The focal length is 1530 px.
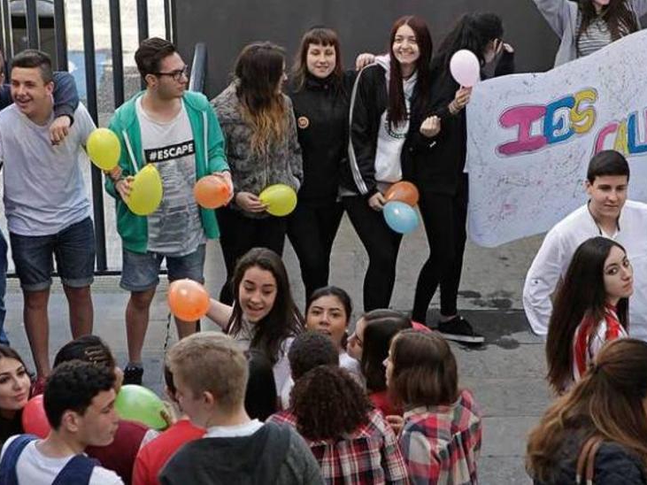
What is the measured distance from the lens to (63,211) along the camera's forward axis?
23.1 feet

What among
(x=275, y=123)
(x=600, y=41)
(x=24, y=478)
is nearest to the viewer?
(x=24, y=478)

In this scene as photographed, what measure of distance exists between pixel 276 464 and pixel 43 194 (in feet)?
10.8

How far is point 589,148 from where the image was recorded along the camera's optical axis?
8.09 m

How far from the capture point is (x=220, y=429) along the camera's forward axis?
4041mm

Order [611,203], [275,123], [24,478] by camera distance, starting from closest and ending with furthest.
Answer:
[24,478], [611,203], [275,123]

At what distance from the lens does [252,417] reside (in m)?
4.77

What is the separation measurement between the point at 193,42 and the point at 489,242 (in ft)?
9.28

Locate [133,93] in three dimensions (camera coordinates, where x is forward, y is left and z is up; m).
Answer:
(12.31, 1.52, 1.19)

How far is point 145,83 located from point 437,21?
3072 millimetres

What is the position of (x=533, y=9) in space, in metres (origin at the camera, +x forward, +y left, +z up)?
(9.77, -1.35, 1.50)

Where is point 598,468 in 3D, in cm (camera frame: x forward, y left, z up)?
(403, -73, -60)

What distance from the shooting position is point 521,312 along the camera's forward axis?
8.29 meters

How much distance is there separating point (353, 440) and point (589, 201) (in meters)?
2.09

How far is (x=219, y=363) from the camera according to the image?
408 cm

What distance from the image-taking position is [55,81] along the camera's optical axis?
6.98 meters

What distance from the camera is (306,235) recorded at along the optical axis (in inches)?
295

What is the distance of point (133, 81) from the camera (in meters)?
13.2

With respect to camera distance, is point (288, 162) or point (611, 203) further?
point (288, 162)

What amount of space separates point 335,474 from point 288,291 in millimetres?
1539

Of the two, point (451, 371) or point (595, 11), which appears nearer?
point (451, 371)

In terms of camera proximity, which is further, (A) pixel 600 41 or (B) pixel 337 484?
(A) pixel 600 41

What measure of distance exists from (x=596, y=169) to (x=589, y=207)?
0.57ft
